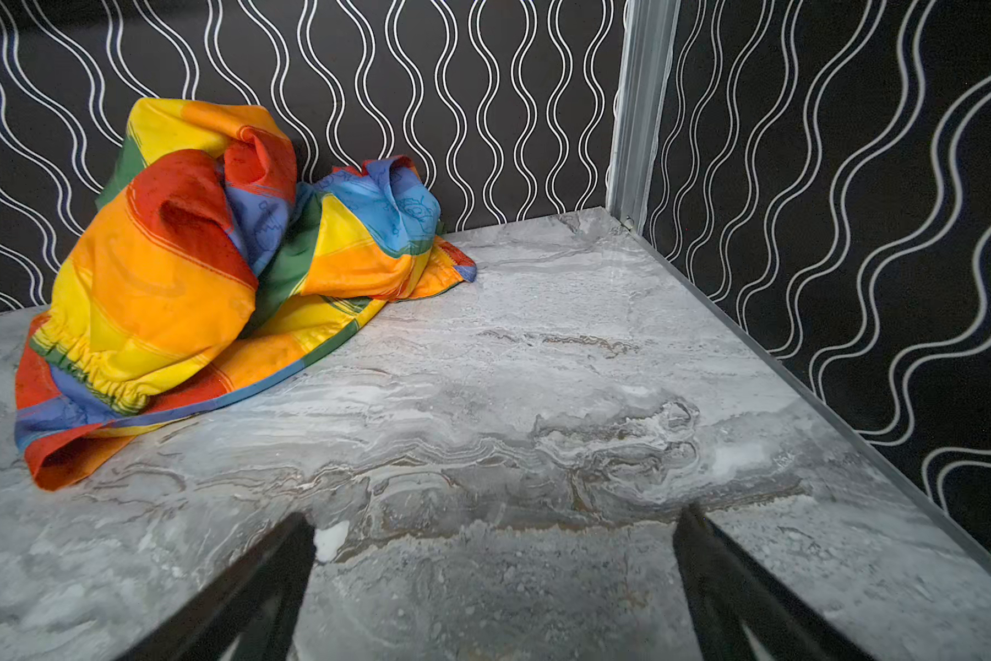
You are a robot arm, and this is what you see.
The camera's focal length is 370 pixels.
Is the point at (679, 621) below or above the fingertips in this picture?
below

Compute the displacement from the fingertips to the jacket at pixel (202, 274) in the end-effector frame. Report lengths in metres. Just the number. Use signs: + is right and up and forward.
(-0.180, +0.008, +0.160)

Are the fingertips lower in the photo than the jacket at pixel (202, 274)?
yes

